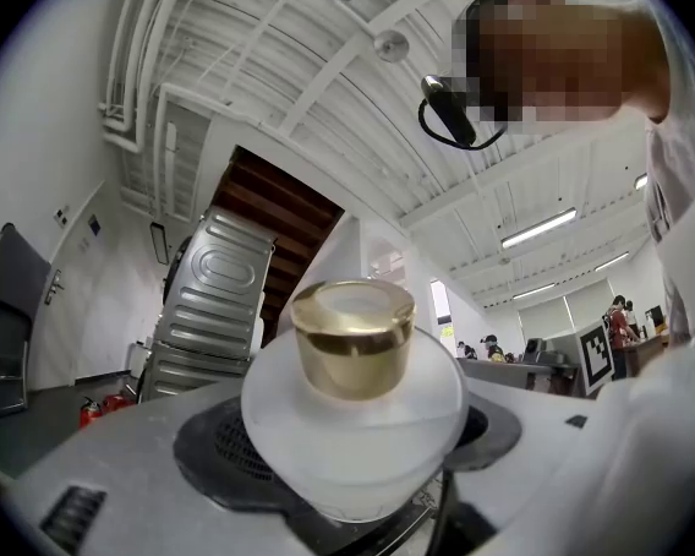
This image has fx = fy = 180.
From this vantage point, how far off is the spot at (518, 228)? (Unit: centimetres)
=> About 219.2 cm.
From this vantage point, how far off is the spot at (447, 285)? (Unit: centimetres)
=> About 337.6 cm.
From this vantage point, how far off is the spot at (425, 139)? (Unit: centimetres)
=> About 135.7 cm.
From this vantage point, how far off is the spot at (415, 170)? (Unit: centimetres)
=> About 167.8 cm.
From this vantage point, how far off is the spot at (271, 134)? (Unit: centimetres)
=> About 115.8 cm.
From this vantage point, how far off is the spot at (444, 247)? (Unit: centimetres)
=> About 283.2 cm.
